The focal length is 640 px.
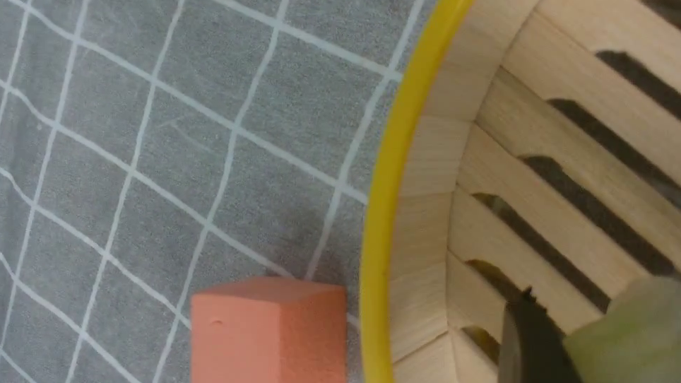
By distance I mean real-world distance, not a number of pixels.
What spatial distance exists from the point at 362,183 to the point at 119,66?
11.7 centimetres

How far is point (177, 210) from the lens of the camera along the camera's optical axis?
24.1 cm

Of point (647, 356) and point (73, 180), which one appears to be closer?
point (647, 356)

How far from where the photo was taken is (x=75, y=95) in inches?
10.62

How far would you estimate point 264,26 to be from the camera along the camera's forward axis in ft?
0.705

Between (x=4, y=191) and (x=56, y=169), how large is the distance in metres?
0.041

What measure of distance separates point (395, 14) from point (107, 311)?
171 mm

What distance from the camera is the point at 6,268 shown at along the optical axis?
1.000ft

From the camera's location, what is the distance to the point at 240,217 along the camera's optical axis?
0.743 feet

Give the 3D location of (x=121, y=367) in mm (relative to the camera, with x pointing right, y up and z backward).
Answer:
(-90, -72, -264)

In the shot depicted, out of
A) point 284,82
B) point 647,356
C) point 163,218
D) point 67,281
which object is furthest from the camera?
point 67,281

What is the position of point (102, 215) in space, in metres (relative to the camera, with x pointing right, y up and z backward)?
(-0.098, -0.010, -0.265)

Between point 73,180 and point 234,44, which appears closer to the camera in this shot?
point 234,44

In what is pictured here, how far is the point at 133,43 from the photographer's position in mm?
249

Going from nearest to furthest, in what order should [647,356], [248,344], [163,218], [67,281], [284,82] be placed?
[647,356], [248,344], [284,82], [163,218], [67,281]

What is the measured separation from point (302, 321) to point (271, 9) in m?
0.102

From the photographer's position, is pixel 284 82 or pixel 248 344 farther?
pixel 284 82

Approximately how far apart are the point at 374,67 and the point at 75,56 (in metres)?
0.142

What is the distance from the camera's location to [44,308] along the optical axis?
0.951 feet

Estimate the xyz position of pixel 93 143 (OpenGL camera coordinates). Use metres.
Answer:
(-0.101, 0.020, -0.264)

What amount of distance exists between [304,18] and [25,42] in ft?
0.498

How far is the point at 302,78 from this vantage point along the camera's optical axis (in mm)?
208

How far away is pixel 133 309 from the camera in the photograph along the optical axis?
0.849 ft
